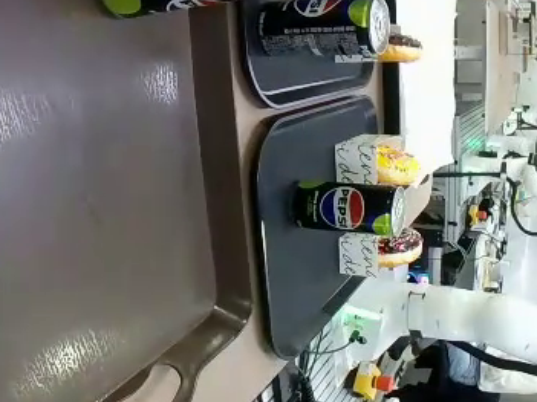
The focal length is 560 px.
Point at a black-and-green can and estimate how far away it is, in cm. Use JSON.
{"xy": [325, 205], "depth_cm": 56.9}
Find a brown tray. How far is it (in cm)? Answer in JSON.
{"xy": [60, 178], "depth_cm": 29.8}
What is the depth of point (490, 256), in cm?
284.5
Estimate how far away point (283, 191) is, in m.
0.56
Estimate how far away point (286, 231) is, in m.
0.58
